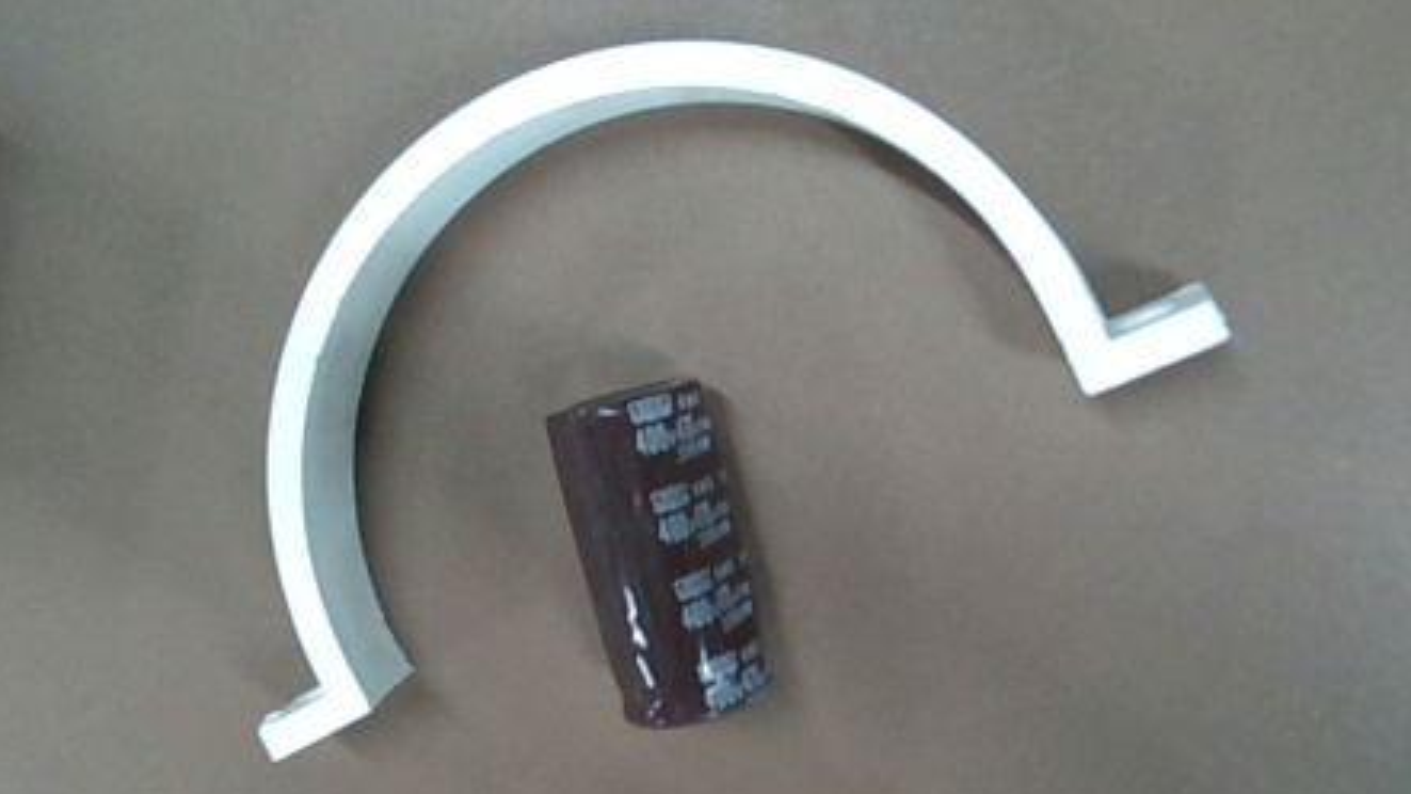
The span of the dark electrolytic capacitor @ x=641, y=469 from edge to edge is 1.2 inches.
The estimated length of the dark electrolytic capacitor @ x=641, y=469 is 2.4 inches.
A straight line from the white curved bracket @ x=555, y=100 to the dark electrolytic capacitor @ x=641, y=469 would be 2.6 inches long.
